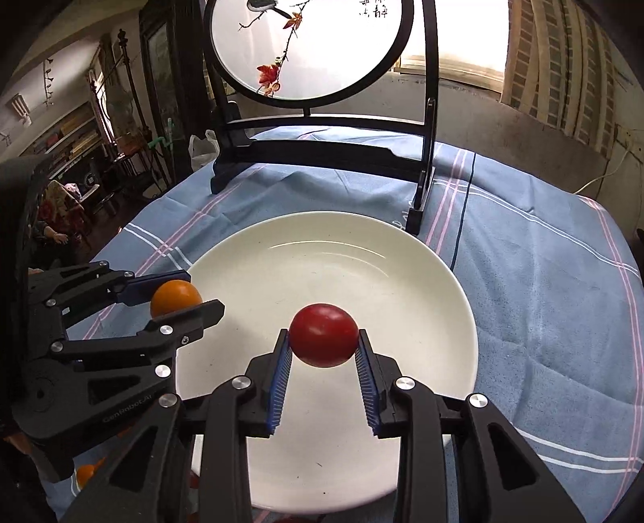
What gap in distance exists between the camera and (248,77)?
0.267m

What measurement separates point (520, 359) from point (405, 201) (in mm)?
242

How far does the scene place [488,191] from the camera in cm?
31.4

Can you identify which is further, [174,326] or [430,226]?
[430,226]

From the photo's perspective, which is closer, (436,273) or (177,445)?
(177,445)

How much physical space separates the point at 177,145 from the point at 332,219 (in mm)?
1594

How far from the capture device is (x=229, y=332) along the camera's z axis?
20.0cm

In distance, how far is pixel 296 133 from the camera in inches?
20.14

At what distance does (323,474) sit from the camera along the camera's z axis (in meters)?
0.117

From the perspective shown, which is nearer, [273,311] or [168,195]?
[273,311]

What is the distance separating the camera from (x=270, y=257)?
248 millimetres

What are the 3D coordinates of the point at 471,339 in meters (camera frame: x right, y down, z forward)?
(0.100, 0.044, 0.143)

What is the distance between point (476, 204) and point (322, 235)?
0.231 m

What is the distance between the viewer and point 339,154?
1.053ft

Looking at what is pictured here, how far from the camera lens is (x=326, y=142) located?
0.320m

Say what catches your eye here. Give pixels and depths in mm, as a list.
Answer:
- red tomato (324, 334): 103 mm

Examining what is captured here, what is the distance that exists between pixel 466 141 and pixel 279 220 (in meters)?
0.876

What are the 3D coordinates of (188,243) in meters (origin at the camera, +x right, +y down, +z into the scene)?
(-0.170, -0.039, 0.278)
